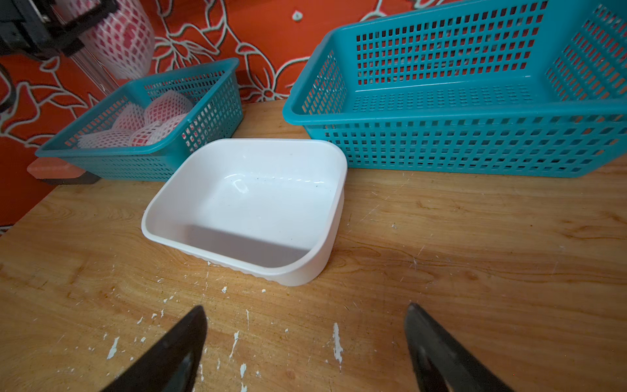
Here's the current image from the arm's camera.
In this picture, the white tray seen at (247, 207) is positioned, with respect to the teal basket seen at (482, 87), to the left.
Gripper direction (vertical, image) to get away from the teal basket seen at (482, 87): down.
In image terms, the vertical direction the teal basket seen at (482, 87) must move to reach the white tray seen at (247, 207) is down.
